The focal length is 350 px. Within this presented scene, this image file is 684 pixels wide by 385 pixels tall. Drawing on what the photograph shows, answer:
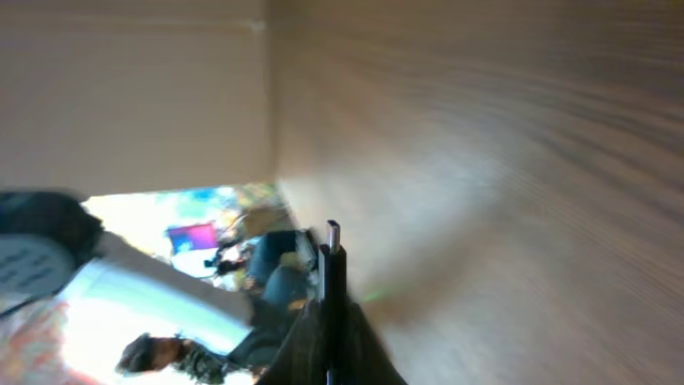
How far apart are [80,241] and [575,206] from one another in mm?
403

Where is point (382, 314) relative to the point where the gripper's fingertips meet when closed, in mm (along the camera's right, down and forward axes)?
(50, 108, 305)

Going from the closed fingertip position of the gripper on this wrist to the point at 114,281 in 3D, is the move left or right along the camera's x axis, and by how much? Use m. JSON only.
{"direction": "left", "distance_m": 0.226}

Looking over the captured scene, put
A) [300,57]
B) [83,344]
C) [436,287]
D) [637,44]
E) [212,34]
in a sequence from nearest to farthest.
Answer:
1. [637,44]
2. [436,287]
3. [300,57]
4. [212,34]
5. [83,344]

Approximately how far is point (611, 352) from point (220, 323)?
0.385 m

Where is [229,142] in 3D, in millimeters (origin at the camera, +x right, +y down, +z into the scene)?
(-274, -121, 866)

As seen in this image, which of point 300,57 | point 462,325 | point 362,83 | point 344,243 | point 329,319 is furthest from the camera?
point 300,57

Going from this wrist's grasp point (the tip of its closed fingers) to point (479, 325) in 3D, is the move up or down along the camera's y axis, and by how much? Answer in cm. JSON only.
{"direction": "down", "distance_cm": 6.0}

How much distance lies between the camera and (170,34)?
2.332 feet

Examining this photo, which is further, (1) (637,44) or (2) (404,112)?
(2) (404,112)

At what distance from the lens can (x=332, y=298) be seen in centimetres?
8.8

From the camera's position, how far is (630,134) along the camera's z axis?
0.455ft

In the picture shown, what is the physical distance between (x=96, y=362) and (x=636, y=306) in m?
3.220

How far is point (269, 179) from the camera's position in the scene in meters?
0.964

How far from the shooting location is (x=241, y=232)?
2.285 metres

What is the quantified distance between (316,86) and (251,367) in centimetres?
38.9

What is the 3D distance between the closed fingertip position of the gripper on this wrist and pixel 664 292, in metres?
0.135

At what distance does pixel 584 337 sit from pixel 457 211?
10.3 cm

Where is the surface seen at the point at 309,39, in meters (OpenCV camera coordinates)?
(-0.043, -0.221, 0.502)

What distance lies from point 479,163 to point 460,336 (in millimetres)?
136

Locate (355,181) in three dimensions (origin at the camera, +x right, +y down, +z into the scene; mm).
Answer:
(20, -12, 415)

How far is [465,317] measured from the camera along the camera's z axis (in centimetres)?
25.5

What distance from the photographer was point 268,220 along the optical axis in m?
2.353

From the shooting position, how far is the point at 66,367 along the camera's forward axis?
7.972 ft

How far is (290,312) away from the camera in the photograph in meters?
0.503

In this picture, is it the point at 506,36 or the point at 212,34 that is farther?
the point at 212,34

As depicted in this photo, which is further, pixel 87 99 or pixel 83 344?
pixel 83 344
